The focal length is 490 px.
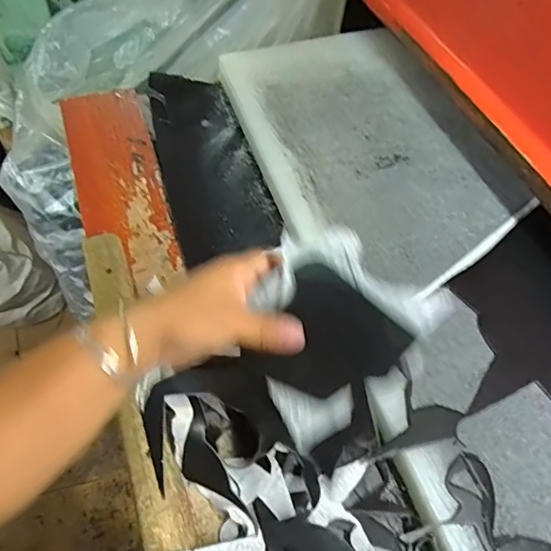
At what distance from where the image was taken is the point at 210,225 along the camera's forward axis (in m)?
0.600

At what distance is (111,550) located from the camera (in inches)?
44.35

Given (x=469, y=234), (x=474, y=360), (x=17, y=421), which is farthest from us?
(x=469, y=234)

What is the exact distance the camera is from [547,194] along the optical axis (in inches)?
21.96

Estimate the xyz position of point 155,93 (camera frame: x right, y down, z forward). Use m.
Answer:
(-0.174, -0.261, 0.699)

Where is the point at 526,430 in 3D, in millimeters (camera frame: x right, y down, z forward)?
(224, 141, 455)

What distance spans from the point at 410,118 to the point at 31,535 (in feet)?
4.147

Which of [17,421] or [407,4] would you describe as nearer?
[17,421]

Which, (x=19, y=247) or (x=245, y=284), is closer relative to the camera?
(x=245, y=284)

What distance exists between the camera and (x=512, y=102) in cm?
57.5

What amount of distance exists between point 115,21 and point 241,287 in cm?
67.1

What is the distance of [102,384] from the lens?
33.3cm

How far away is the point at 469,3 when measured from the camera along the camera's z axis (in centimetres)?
60.2

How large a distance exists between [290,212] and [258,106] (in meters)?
0.185

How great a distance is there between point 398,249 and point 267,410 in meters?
0.249

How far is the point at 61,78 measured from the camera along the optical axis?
0.850m

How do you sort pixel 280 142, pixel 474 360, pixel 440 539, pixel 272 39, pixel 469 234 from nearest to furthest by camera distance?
pixel 440 539
pixel 474 360
pixel 469 234
pixel 280 142
pixel 272 39

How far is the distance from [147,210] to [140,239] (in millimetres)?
49

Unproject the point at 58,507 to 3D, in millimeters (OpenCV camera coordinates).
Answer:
(-558, 596, 1171)

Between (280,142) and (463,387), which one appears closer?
(463,387)

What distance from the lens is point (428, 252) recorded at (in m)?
0.563

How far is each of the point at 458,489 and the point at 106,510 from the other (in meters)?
1.046

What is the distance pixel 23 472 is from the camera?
0.313 m
